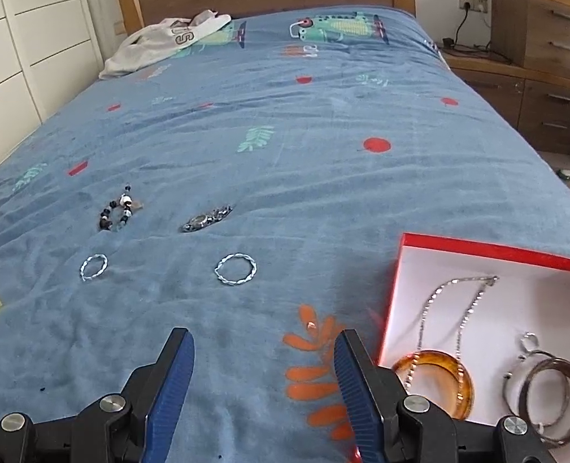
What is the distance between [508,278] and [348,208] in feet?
0.659

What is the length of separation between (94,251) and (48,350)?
147 millimetres

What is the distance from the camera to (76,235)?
0.428 m

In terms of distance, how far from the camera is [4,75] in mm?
1056

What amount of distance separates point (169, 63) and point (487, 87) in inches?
55.04

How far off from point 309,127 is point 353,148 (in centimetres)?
11.2

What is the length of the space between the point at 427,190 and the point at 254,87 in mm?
551

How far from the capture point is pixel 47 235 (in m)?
0.440

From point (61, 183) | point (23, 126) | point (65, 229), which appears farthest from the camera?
point (23, 126)

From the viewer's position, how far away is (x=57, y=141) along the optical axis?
2.507ft

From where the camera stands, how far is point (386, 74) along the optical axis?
0.823m

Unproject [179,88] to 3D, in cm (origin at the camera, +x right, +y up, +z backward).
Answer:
(-29.5, 41.1, -90.2)

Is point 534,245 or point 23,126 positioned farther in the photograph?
point 23,126

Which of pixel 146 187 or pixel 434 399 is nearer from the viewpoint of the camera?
pixel 434 399

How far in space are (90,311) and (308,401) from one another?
24.9 cm

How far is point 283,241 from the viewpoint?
0.376 meters

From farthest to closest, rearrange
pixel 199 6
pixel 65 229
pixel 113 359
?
1. pixel 199 6
2. pixel 65 229
3. pixel 113 359

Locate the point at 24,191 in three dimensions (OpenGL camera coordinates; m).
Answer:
(-0.533, 0.090, -0.567)

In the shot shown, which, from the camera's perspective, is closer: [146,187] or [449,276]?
[449,276]

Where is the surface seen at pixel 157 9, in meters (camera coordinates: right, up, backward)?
(-0.677, 1.240, -1.547)

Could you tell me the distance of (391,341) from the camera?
10.81 inches

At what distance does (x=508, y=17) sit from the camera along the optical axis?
1.220 metres

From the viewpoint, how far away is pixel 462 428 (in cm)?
6.9
